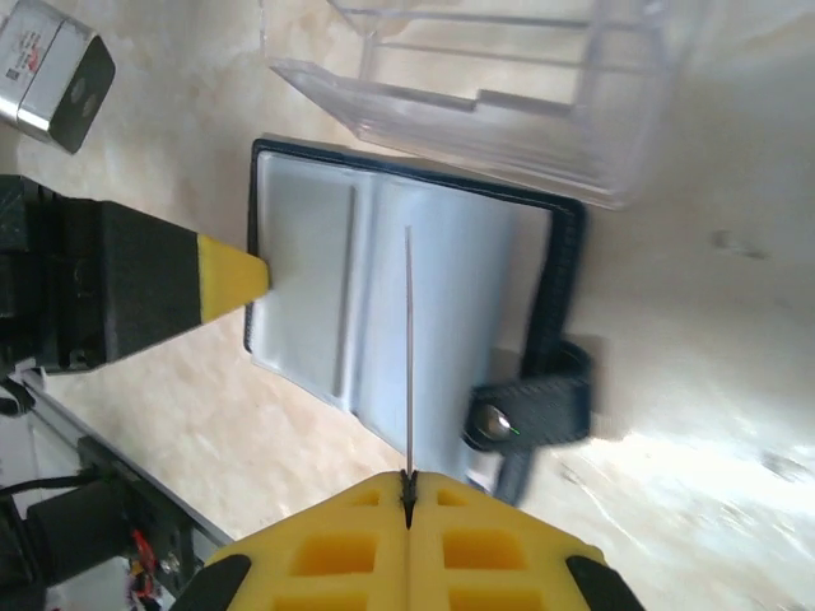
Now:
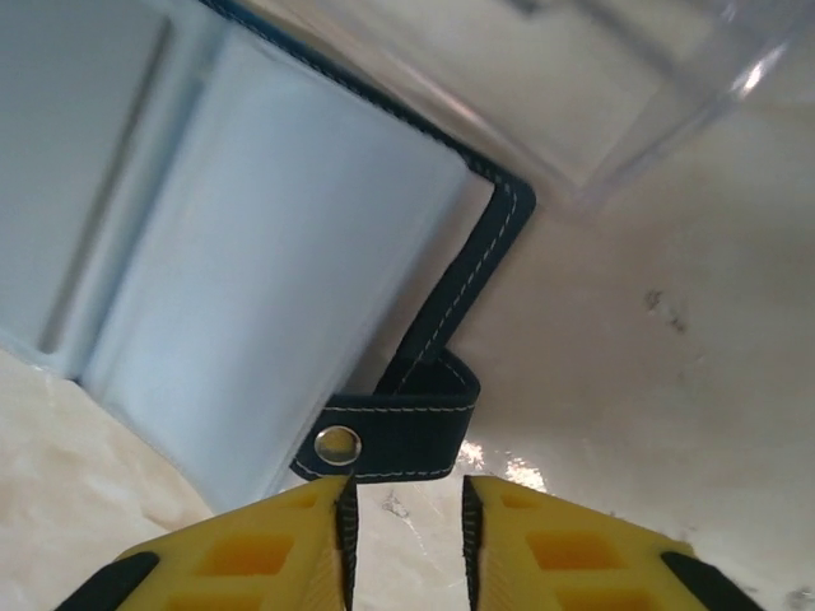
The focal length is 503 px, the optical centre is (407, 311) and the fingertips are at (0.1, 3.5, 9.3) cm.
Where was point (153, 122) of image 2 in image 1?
[358, 246]
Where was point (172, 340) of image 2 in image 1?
[391, 371]
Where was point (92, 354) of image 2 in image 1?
[356, 392]
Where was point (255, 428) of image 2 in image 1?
[440, 418]
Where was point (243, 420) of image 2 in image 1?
[434, 415]
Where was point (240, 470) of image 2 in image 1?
[437, 451]
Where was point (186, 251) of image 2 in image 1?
[388, 313]
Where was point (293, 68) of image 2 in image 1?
[416, 186]
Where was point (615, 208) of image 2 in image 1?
[652, 179]
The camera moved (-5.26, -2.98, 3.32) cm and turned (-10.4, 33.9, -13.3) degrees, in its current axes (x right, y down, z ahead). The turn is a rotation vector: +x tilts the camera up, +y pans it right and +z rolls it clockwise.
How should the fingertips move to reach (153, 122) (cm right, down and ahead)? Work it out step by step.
Same point in image 1: (358, 246)
Lens distortion: small
Without the rotation = (358, 246) rotated by (10.4, -33.9, 13.3) degrees = (21, 59)
Parallax in x = 21 − 153 = -132 px
Pixels from centre = 21 − 407 = -386 px
Depth = (focal length × move right − pixels from centre × move ahead) / parallax = (503 × (-5.26) − (-386) × 3.32) / (-132) = (-2645.78 − (-1281.52)) / (-132) = -1364.26 / (-132) = 10.3 cm
Right of the camera = (x − centre x) × depth / focal length = (153 − 407) × 10.3 / 503 = -5.2 cm
Down from the camera = (y − centre y) × depth / focal length = (122 − 311) × 10.3 / 503 = -3.9 cm
From the fingertips = (right, down, depth) − fingertips = (-5.2, -3.9, 10.3) − (0.1, 3.5, 9.3) = (-5.3, -7.4, 1.0) cm
Would closing now pinch that exact spot? no
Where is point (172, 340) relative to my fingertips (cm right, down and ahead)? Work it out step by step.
Same point in image 1: (391, 371)
Lens distortion: small
Without the rotation = (391, 371) rotated by (10.4, -33.9, 13.3) degrees = (42, 233)
Parallax in x = 42 − 172 = -130 px
Pixels from centre = 42 − 407 = -365 px
Depth = (focal length × move right − pixels from centre × move ahead) / parallax = (503 × (-5.26) − (-365) × 3.32) / (-130) = (-2645.78 − (-1211.8)) / (-130) = -1433.98 / (-130) = 11.0 cm
Right of the camera = (x − centre x) × depth / focal length = (172 − 407) × 11.0 / 503 = -5.1 cm
Down from the camera = (y − centre y) × depth / focal length = (340 − 311) × 11.0 / 503 = 0.6 cm
From the fingertips = (right, down, depth) − fingertips = (-5.1, 0.6, 11.0) − (0.1, 3.5, 9.3) = (-5.2, -2.9, 1.7) cm
Would closing now pinch that exact spot? no
